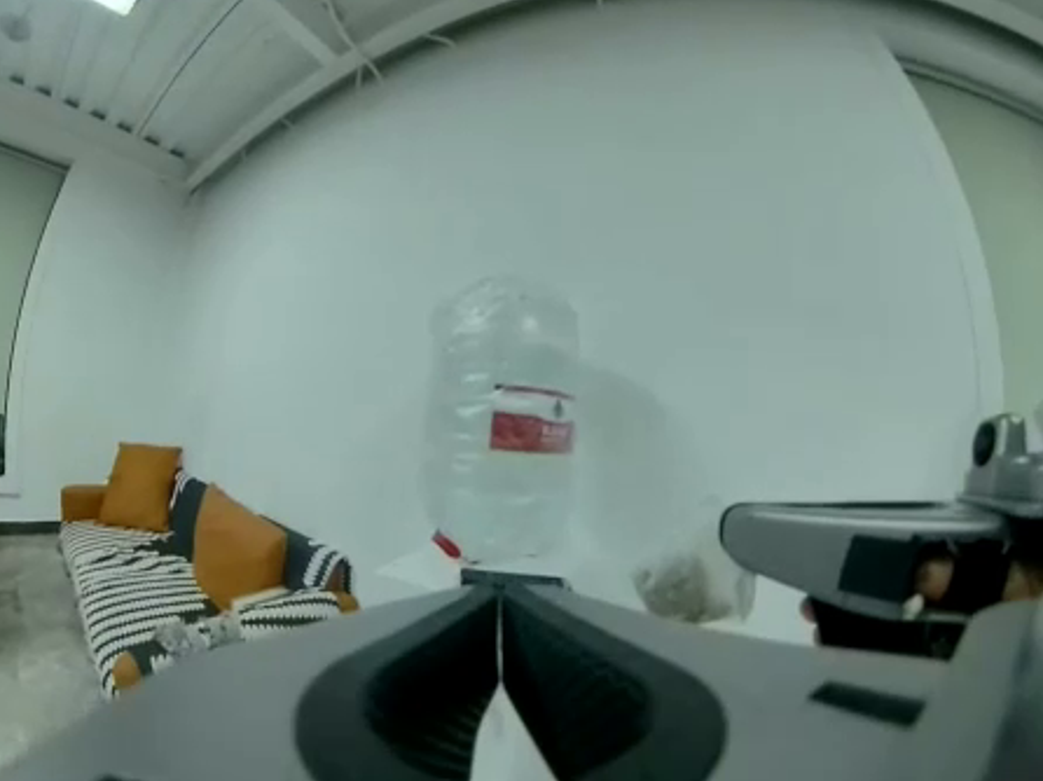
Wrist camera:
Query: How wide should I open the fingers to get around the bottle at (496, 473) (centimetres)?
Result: Around 24 cm, I'd say.
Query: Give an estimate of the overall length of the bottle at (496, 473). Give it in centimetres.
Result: 45 cm.
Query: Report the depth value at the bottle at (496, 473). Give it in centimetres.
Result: The camera is 52 cm from the bottle at (496, 473).
